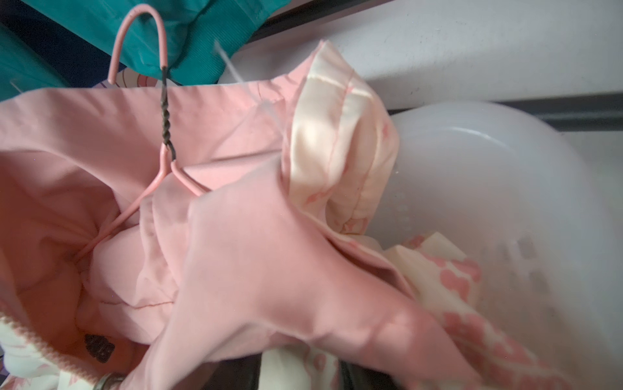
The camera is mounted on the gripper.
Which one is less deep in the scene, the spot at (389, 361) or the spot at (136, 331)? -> the spot at (389, 361)
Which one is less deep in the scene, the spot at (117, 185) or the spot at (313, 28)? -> the spot at (117, 185)
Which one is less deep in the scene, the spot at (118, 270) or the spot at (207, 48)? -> the spot at (118, 270)
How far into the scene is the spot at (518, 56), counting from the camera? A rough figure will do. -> 18 cm
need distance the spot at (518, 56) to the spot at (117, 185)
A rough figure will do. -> 32 cm
